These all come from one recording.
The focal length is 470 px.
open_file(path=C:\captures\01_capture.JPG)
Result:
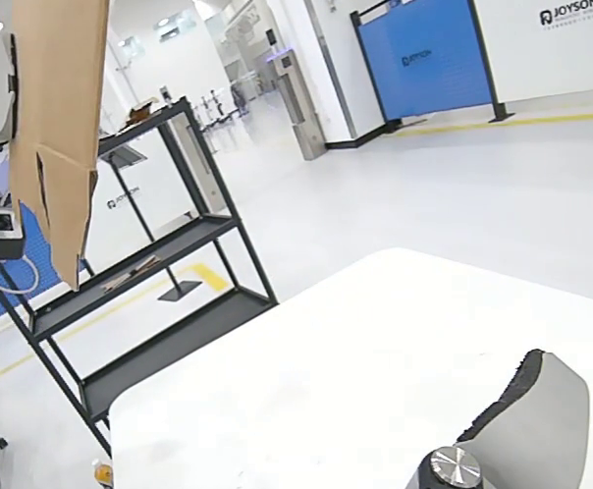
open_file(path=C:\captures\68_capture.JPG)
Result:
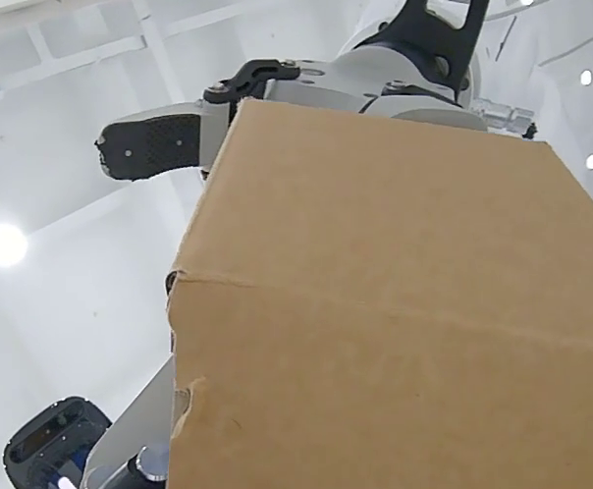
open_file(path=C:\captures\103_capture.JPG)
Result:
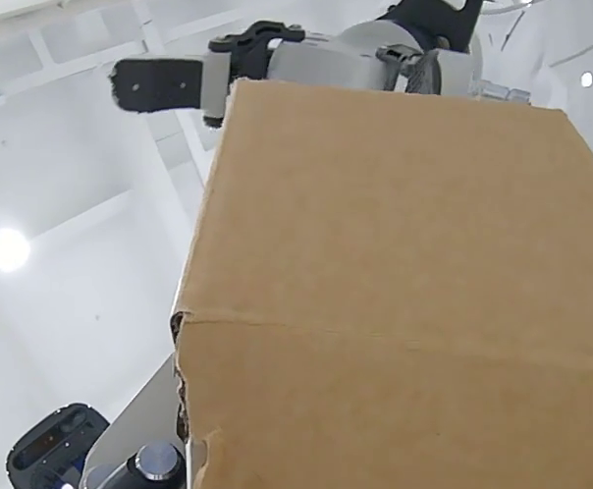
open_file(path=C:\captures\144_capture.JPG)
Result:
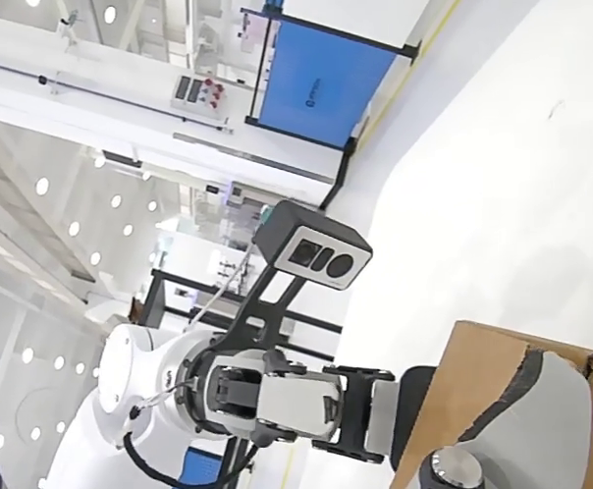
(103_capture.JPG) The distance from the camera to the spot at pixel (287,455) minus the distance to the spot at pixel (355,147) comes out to -42 mm.
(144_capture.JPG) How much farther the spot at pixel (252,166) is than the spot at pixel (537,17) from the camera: 3923 mm.
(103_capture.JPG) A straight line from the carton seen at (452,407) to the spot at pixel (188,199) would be 3493 mm long.
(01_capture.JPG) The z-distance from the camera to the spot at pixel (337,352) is 643 mm.
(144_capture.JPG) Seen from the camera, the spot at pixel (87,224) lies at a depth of 5261 mm.
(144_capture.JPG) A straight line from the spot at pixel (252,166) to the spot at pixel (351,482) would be 4032 mm long.
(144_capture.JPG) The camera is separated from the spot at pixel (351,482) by 445 mm.
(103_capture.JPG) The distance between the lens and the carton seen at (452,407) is 59 mm.
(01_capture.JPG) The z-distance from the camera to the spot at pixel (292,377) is 626 mm.
